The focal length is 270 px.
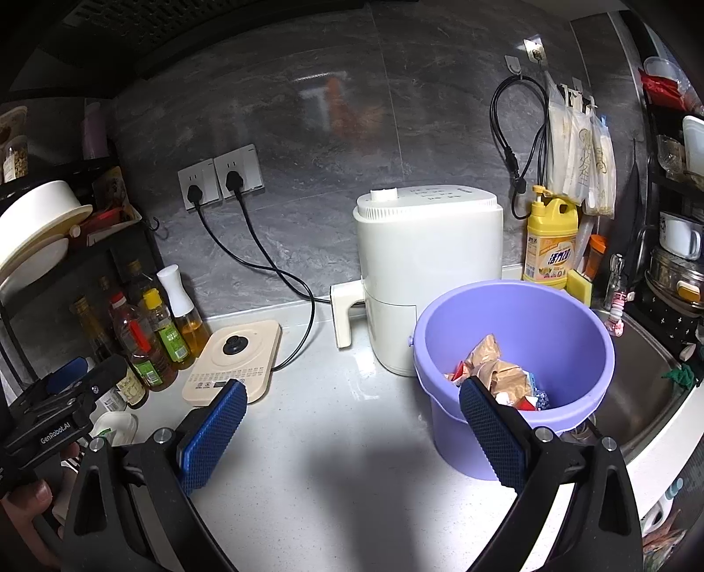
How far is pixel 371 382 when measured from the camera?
0.415 m

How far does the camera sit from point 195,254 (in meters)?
0.511

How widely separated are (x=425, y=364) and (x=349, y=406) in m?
0.213

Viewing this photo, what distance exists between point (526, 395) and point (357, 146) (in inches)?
18.31

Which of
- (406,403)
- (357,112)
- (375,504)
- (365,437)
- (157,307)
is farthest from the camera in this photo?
(157,307)

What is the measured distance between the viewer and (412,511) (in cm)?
22.2

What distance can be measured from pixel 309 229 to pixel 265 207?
3.88 inches

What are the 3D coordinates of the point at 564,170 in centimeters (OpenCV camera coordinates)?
(44.7, -27.7, 38.8)

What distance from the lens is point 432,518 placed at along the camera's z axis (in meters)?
0.209

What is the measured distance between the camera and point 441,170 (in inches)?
18.25

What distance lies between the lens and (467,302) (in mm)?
288

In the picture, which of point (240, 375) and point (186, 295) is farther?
point (186, 295)

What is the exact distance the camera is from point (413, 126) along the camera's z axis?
42.0 centimetres

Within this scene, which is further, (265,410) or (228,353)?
(228,353)

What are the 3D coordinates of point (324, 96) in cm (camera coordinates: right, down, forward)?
(-5.0, -37.1, 38.4)

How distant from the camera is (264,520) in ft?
0.745

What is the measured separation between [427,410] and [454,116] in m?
0.523
